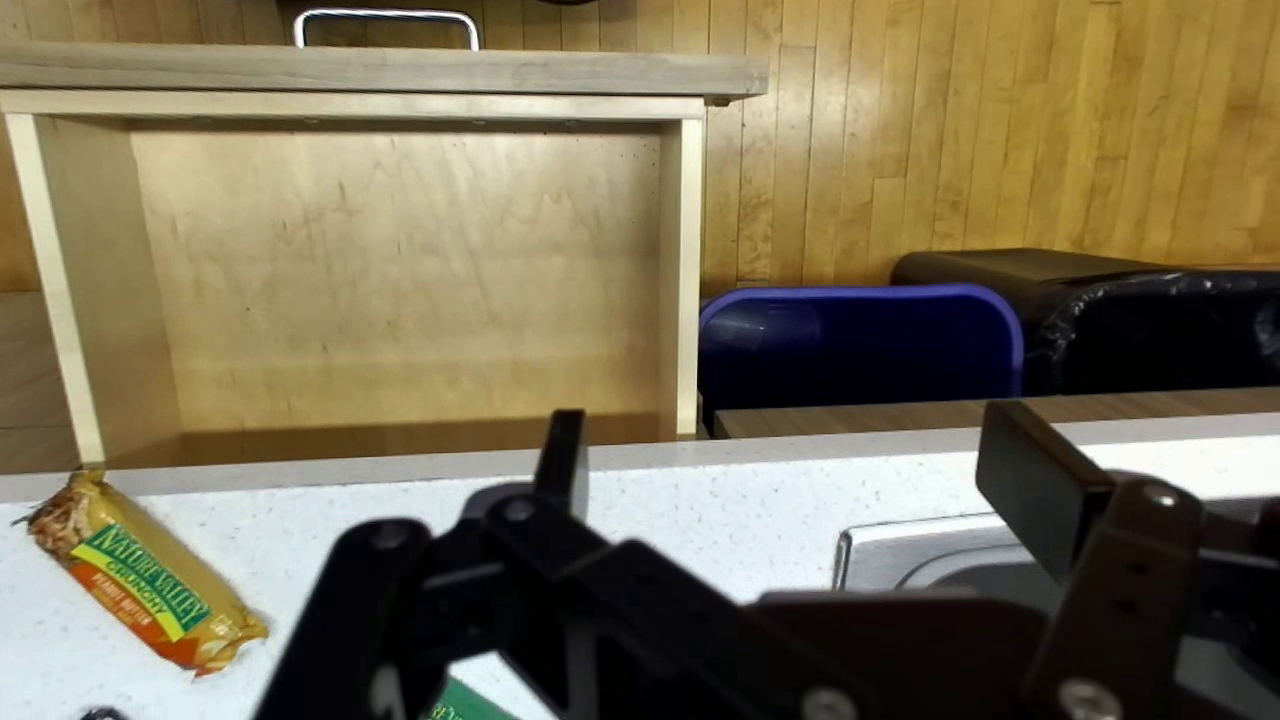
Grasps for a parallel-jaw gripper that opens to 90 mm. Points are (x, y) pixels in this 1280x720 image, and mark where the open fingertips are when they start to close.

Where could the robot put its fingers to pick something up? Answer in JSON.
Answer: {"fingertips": [[101, 614], [210, 521]]}

